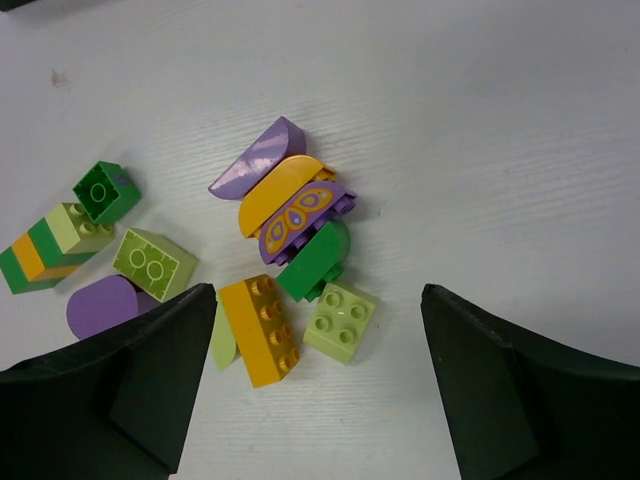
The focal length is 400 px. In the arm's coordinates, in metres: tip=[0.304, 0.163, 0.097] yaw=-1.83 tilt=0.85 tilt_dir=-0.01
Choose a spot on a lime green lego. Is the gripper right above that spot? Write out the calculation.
Lime green lego: at (345, 309)
Where the gripper would land: (363, 266)
Offset right in the picture ≈ -0.007 m
Offset up in the picture ≈ -0.024 m
Picture right, in the arm's axes = (cos(yaw), sin(yaw)) = (cos(-1.83), sin(-1.83)) = (-0.256, -0.967)
Picture up, in the arm's axes = (-sin(yaw), cos(yaw)) = (0.967, -0.256)
Move = offset right · picture right + offset up · picture up = -0.007 · (-0.256, -0.967) + (-0.024) · (0.967, -0.256) = (-0.021, 0.013) m
New position = tip + move = (0.304, 0.163) + (-0.021, 0.013) = (0.283, 0.176) m
Length of the move = √((-0.021)² + 0.013²) = 0.025 m
Lined up (within 0.02 m)? 0.025 ≥ 0.02, so no
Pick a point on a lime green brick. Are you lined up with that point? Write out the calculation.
Lime green brick: at (76, 235)
Where the gripper would land: (363, 266)
Offset right in the picture ≈ -0.192 m
Offset up in the picture ≈ 0.021 m
Picture right, in the arm's axes = (cos(yaw), sin(yaw)) = (cos(-1.83), sin(-1.83)) = (-0.256, -0.967)
Picture up, in the arm's axes = (-sin(yaw), cos(yaw)) = (0.967, -0.256)
Move = offset right · picture right + offset up · picture up = -0.192 · (-0.256, -0.967) + 0.021 · (0.967, -0.256) = (0.069, 0.180) m
New position = tip + move = (0.304, 0.163) + (0.069, 0.180) = (0.373, 0.343) m
Length of the move = √(0.069² + 0.180²) = 0.193 m
Lined up (within 0.02 m)? 0.193 ≥ 0.02, so no
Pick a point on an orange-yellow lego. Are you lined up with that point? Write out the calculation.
Orange-yellow lego: at (261, 329)
Where the gripper would land: (363, 266)
Offset right in the picture ≈ -0.055 m
Offset up in the picture ≈ -0.035 m
Picture right, in the arm's axes = (cos(yaw), sin(yaw)) = (cos(-1.83), sin(-1.83)) = (-0.256, -0.967)
Picture up, in the arm's axes = (-sin(yaw), cos(yaw)) = (0.967, -0.256)
Move = offset right · picture right + offset up · picture up = -0.055 · (-0.256, -0.967) + (-0.035) · (0.967, -0.256) = (-0.020, 0.062) m
New position = tip + move = (0.304, 0.163) + (-0.020, 0.062) = (0.284, 0.225) m
Length of the move = √((-0.020)² + 0.062²) = 0.065 m
Lined up (within 0.02 m)? 0.065 ≥ 0.02, so no
